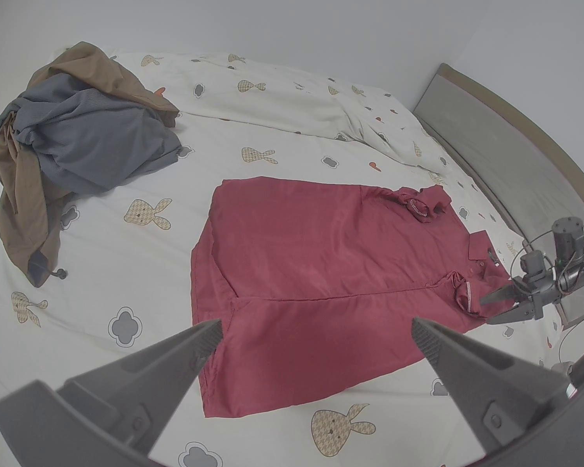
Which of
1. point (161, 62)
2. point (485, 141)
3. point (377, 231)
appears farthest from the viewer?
point (485, 141)

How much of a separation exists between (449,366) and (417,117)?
1503 millimetres

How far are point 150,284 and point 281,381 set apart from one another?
0.642ft

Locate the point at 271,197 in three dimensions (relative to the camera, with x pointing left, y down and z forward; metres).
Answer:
(0.035, -0.062, 0.349)

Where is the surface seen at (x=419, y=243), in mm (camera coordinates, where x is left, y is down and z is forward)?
(-270, 25, 382)

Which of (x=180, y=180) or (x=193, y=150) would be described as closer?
(x=180, y=180)

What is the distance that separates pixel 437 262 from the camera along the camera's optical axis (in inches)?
14.40

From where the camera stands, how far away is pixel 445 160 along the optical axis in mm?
599

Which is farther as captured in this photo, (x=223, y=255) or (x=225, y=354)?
(x=223, y=255)

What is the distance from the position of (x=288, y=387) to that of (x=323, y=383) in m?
0.039

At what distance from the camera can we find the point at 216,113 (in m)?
0.498

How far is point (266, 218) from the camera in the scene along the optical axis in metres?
0.321

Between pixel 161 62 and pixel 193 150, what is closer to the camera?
pixel 193 150

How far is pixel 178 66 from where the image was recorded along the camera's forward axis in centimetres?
50.5

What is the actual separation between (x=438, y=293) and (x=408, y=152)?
18.49 inches

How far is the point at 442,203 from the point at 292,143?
1.307 ft

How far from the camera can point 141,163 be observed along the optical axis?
1.012 ft

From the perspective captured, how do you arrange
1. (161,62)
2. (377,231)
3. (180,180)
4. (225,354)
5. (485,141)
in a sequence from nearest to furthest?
(225,354)
(180,180)
(377,231)
(161,62)
(485,141)

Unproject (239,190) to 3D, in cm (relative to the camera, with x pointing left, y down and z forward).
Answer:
(9.0, -7.2, 33.5)

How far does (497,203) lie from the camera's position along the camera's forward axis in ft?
2.108

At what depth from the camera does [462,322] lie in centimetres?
25.8

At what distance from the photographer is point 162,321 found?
0.212 meters

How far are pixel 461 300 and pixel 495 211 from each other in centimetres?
71.4
